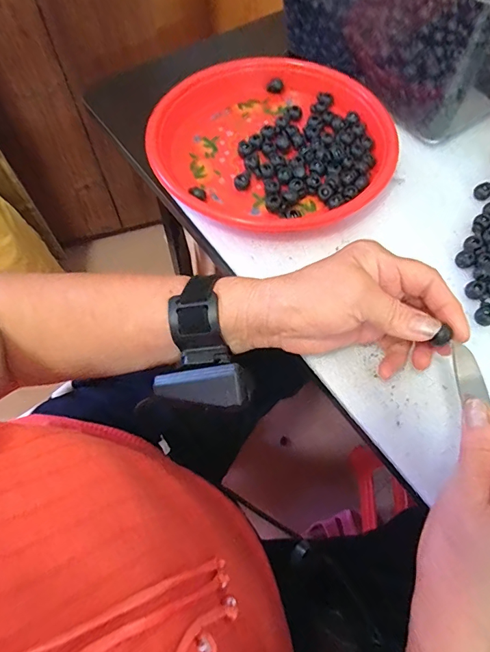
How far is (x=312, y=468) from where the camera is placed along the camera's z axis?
999mm

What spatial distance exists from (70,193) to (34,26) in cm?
39.6

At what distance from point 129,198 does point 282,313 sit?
1047 mm

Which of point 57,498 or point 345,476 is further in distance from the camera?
point 345,476

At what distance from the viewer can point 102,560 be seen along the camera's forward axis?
20.4 cm

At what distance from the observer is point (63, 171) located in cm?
112.7

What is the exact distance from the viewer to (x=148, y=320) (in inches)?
11.98

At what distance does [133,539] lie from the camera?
0.224 m

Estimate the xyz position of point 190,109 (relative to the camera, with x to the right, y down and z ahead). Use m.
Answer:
(-0.058, -0.235, 0.465)

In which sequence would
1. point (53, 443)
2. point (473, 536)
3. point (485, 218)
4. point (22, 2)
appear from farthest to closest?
point (22, 2)
point (485, 218)
point (53, 443)
point (473, 536)

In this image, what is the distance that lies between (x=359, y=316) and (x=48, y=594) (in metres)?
0.218

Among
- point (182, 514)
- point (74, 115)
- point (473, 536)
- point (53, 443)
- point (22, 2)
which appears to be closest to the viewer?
point (473, 536)

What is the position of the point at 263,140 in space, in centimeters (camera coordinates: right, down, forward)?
(1.9, -18.9, 43.5)

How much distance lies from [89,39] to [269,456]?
0.994 metres

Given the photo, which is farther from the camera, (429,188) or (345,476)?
(345,476)

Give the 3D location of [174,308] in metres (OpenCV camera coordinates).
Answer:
(-0.049, -0.012, 0.301)

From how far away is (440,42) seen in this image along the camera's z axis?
43.9 cm

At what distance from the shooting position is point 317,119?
0.449 metres

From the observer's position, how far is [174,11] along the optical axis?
3.585 ft

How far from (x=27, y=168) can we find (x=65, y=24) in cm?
37.4

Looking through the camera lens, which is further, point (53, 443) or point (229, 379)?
point (229, 379)

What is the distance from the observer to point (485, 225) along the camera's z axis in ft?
1.259

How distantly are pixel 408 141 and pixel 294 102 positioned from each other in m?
0.129
